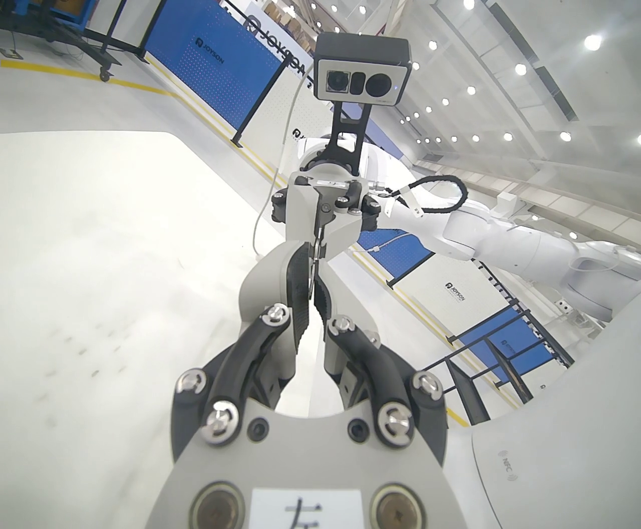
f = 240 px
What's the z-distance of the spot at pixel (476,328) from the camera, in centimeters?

Looks like 352.8 cm.

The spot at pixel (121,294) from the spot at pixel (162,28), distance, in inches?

It comes to 146.3 in.

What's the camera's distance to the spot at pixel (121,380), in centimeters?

Estimated at 22.9 cm.

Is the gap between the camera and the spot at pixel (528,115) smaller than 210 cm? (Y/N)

N

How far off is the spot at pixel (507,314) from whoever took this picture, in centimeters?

Maybe 329.6 cm.

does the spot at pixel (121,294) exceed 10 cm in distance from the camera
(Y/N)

Y

